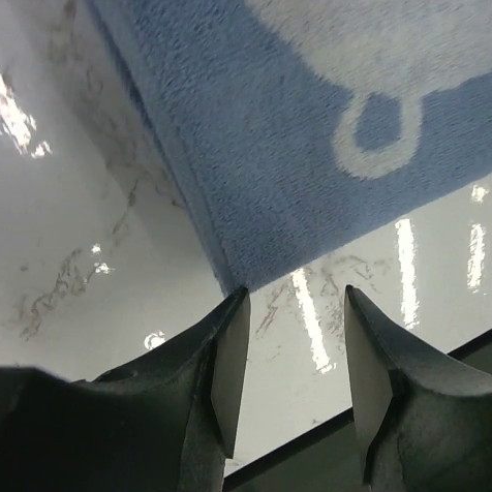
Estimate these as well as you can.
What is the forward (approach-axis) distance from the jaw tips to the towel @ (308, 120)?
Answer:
About 3.6 cm.
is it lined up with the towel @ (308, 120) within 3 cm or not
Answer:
No.
